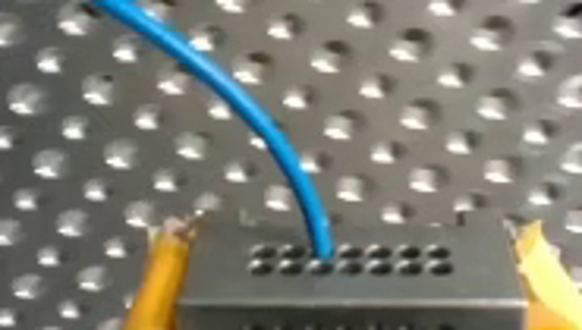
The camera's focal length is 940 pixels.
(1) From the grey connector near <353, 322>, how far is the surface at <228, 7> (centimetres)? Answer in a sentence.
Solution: The surface at <228, 7> lies at a distance from the grey connector near <353, 322> of about 13.5 centimetres.
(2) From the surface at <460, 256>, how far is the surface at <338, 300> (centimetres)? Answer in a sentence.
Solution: The surface at <338, 300> lies at a distance from the surface at <460, 256> of about 1.8 centimetres.
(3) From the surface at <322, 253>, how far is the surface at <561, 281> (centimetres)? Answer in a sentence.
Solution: The surface at <561, 281> lies at a distance from the surface at <322, 253> of about 3.1 centimetres.
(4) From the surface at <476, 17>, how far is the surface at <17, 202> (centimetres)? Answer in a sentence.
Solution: The surface at <17, 202> lies at a distance from the surface at <476, 17> of about 13.6 centimetres.
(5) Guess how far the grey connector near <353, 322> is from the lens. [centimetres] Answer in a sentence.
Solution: Measured from the camera, the grey connector near <353, 322> is 11.2 centimetres away.
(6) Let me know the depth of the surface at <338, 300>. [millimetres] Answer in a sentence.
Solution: Looking through the camera, the surface at <338, 300> is about 111 millimetres away.
